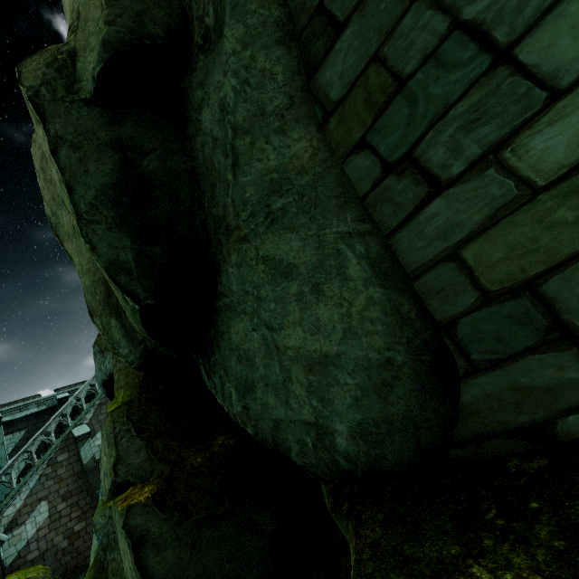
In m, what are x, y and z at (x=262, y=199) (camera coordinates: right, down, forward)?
(-0.29, -0.99, 3.18)

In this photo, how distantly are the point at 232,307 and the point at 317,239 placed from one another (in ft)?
4.43

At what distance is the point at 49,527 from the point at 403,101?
73.4 feet

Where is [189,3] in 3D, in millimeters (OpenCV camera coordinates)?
(-1333, -3817, 3859)

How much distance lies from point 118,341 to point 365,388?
12.8ft

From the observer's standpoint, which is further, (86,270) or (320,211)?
(86,270)

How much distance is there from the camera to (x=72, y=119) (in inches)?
152

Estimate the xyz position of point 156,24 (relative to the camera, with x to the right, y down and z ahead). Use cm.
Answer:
(-171, -341, 373)

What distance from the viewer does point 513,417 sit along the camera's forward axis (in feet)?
6.95

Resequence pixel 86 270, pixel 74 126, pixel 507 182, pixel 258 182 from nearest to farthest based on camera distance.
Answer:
pixel 507 182
pixel 258 182
pixel 74 126
pixel 86 270

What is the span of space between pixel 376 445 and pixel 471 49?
3.20 metres

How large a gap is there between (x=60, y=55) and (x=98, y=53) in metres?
0.94

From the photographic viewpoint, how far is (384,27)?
7.96ft

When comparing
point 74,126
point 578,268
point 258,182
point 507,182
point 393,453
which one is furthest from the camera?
point 74,126

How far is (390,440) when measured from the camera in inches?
100

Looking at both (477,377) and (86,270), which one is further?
(86,270)

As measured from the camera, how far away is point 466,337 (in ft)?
7.43

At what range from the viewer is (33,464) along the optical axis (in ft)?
50.6

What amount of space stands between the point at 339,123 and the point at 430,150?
933 mm

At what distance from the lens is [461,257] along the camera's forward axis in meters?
2.23

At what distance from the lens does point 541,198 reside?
74.9 inches

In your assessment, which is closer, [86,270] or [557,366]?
[557,366]

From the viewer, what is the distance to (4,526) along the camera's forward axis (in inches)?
543
